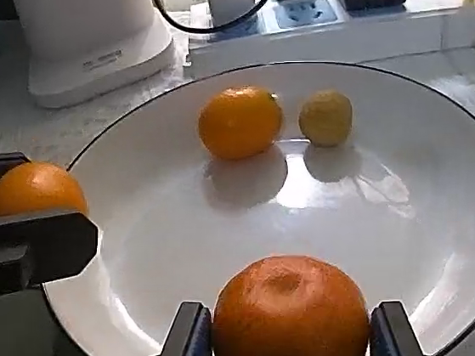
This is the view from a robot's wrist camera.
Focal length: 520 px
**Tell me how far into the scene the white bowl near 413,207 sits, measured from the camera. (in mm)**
Approx. 202mm.

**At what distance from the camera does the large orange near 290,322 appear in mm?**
Approx. 110mm.

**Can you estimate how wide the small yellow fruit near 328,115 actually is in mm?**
Approx. 23mm.

